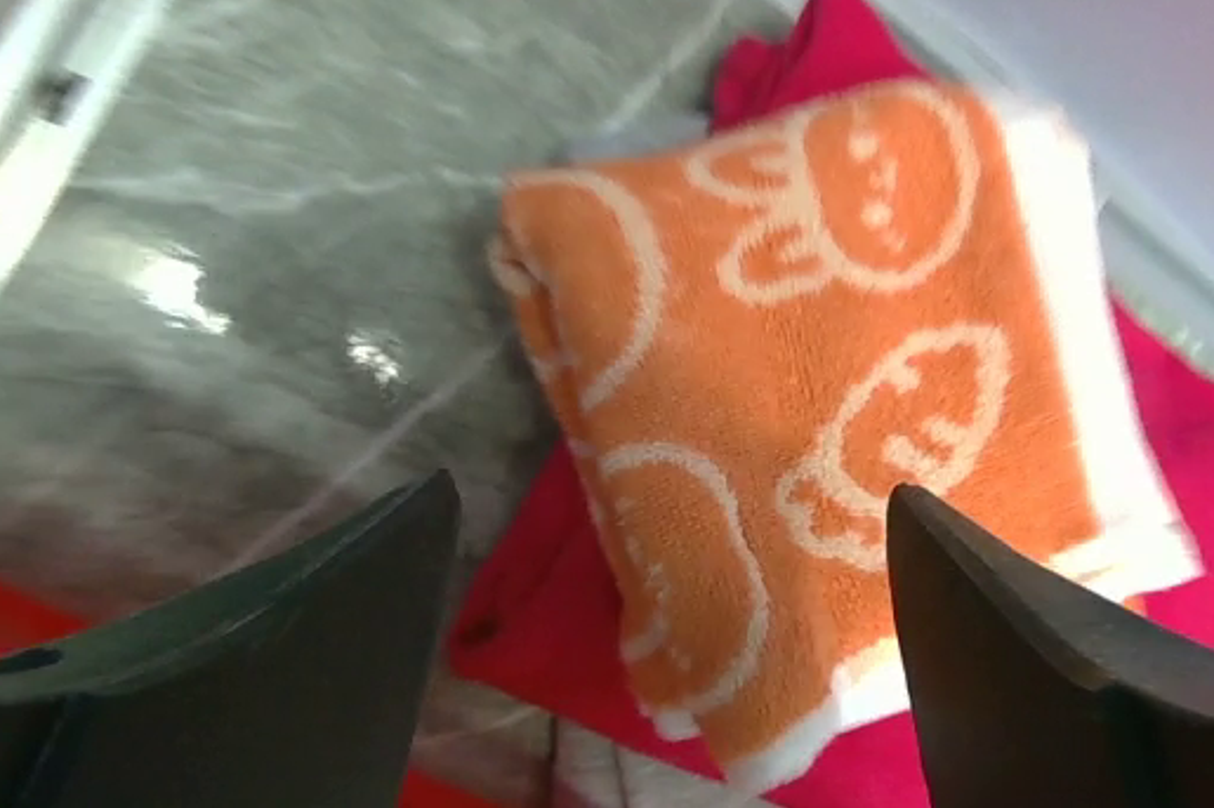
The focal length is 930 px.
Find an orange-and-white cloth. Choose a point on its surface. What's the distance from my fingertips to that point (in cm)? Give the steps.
Where the fingertips would meet: pixel (669, 499), depth ≈ 14.9 cm
Orange-and-white cloth: pixel (795, 314), depth ≈ 18.9 cm
Forward = object depth - fingertip depth = 18.9 - 14.9 = 4.0 cm
Right of the fingertips ≈ 2.4 cm
Down from the fingertips ≈ -3.3 cm
Straight-line distance = sqrt(forward^2 + right^2 + down^2) = sqrt(4.0^2 + 2.4^2 + (-3.3)^2) = 5.7 cm
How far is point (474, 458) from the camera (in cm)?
23.8
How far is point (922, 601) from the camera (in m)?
0.12
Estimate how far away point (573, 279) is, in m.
0.18
